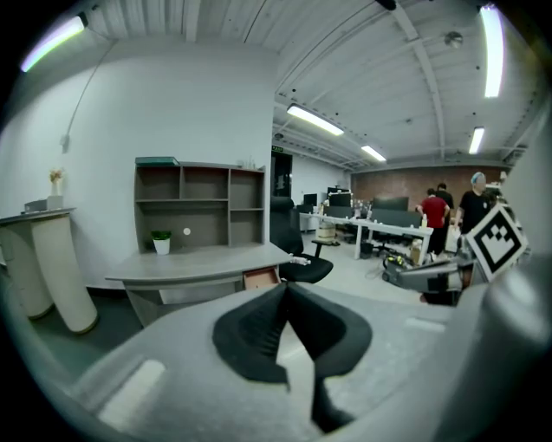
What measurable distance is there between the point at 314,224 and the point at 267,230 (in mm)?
3733

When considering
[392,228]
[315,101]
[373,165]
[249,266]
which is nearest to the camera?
[249,266]

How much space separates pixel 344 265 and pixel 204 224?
217.3cm

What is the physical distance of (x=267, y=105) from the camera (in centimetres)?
95.5

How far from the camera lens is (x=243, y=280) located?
65.5 cm

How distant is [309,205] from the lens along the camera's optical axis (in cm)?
347.3

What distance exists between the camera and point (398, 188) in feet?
11.028

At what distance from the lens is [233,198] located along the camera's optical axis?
3.186 feet

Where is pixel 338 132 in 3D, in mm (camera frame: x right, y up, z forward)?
(1121, 1626, 1960)

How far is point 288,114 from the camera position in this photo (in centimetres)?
210.0

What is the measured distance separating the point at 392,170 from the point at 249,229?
5.238 m

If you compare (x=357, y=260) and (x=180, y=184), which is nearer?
(x=180, y=184)

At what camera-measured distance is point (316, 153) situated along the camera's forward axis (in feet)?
12.740

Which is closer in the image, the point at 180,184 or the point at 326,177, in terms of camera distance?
the point at 180,184

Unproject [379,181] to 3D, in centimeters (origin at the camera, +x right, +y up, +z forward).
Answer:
(379.3, 145.3, 388.6)

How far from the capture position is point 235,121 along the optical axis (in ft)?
2.872

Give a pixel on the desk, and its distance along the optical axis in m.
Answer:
[198, 263], 0.627 m

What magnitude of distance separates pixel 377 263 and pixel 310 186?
3.119 m
